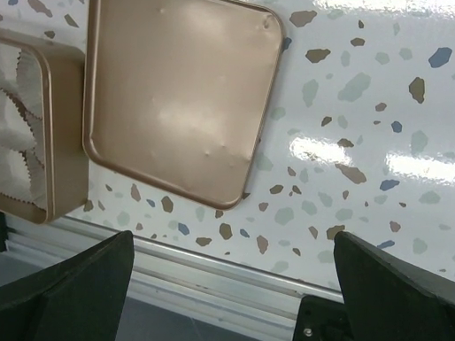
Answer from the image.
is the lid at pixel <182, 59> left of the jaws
Yep
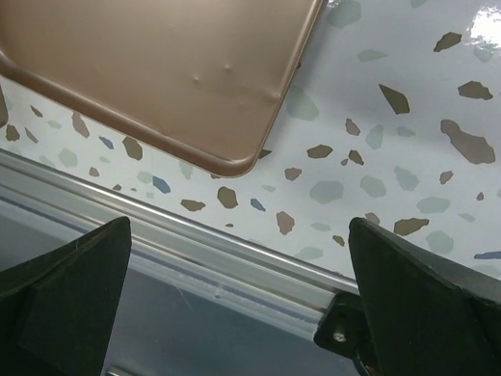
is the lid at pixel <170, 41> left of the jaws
Yep
